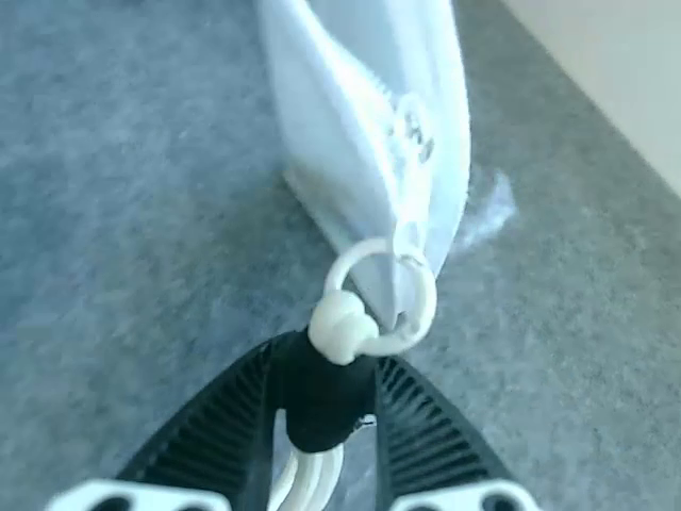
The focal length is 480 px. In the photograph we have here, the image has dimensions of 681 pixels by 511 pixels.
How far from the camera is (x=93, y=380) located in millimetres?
218

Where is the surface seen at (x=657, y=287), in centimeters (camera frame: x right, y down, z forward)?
(23.0, 2.4, 36.5)

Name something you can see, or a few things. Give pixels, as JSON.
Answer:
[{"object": "pull cord", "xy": [318, 399]}, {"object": "ring", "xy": [379, 303]}]

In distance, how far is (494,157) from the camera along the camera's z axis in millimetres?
377

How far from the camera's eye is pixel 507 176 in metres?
0.371

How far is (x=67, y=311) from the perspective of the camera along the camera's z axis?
228 millimetres

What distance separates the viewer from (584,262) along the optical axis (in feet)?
1.156

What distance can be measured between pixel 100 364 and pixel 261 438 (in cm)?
16.3

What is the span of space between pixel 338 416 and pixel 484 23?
1.525ft

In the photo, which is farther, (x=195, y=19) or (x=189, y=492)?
(x=195, y=19)

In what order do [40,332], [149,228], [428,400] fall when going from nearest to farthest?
[428,400]
[40,332]
[149,228]

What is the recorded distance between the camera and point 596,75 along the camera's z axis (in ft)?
1.510

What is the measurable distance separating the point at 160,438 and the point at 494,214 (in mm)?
301

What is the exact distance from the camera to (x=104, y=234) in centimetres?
25.0

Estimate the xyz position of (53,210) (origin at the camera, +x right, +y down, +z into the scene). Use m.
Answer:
(-0.155, -0.024, 0.248)

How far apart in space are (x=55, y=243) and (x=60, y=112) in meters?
0.087

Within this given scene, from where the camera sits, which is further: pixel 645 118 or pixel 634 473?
pixel 645 118

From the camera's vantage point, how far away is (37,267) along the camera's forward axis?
23.3 cm
